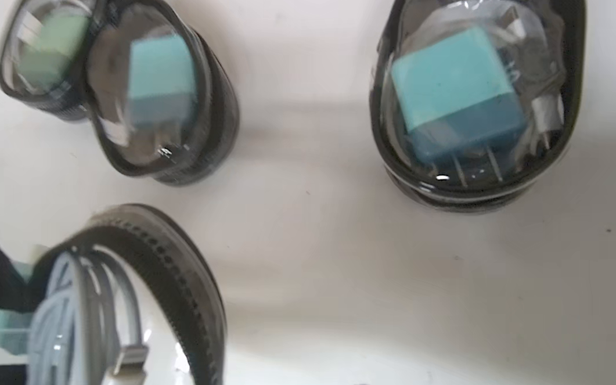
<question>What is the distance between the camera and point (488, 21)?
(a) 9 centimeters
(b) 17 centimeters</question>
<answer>b</answer>
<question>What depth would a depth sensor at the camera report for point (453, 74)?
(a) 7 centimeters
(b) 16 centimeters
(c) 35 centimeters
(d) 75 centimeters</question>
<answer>b</answer>
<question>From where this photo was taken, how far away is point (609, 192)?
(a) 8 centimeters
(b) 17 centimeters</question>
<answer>b</answer>
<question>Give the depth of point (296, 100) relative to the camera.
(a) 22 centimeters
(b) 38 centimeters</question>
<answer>a</answer>
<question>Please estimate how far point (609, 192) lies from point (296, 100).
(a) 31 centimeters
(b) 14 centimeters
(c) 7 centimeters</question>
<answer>b</answer>
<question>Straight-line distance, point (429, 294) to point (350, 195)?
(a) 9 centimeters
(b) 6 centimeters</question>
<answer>b</answer>
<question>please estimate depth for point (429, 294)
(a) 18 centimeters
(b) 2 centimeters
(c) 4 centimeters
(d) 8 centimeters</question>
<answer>a</answer>
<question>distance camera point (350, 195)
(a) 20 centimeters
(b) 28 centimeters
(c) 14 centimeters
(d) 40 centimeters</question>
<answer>a</answer>
